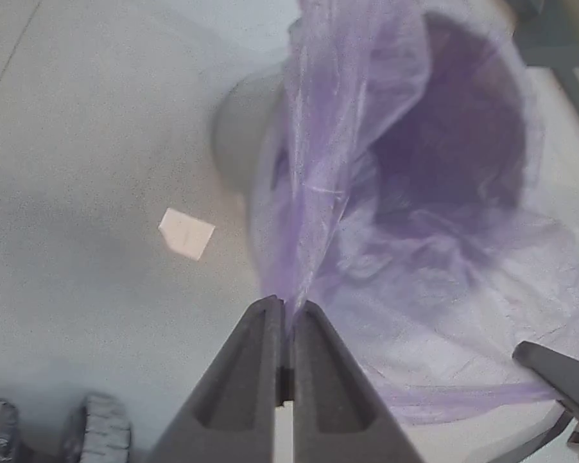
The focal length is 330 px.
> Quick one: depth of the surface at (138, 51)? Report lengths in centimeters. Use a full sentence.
The surface at (138, 51) has a depth from the camera of 28.9 centimeters.
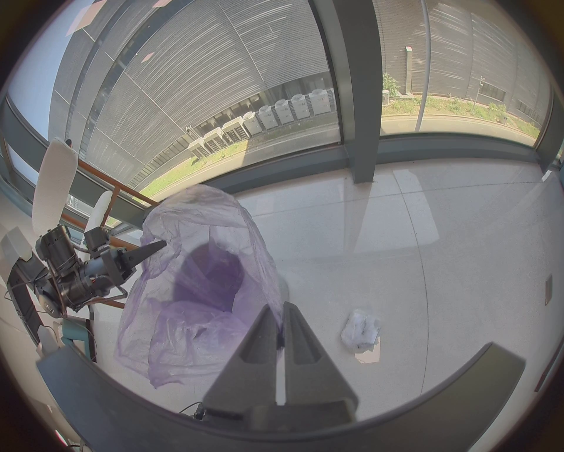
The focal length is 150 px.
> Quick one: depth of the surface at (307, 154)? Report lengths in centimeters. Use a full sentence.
The surface at (307, 154) has a depth from the camera of 54.0 centimeters.
